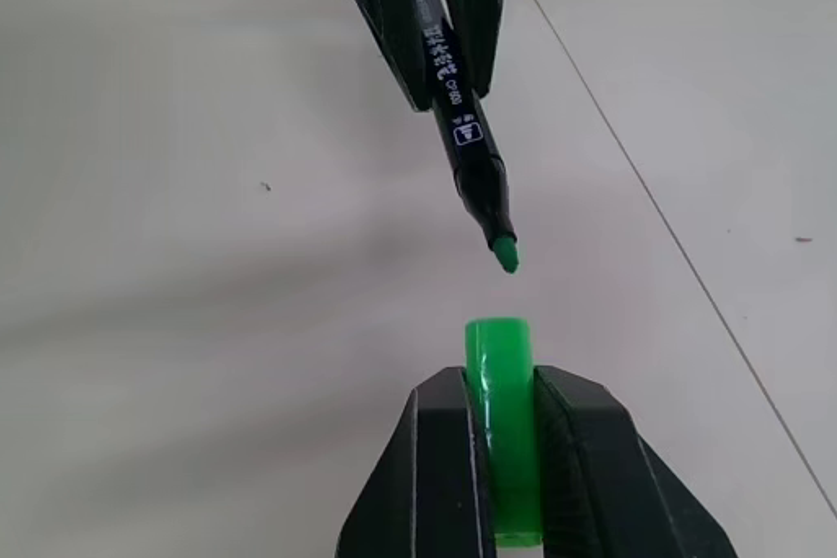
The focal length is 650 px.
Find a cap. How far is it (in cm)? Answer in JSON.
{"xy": [501, 394], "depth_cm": 9.3}
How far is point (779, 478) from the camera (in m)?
0.24
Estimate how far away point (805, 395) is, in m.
0.26
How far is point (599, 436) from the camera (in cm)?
7.2
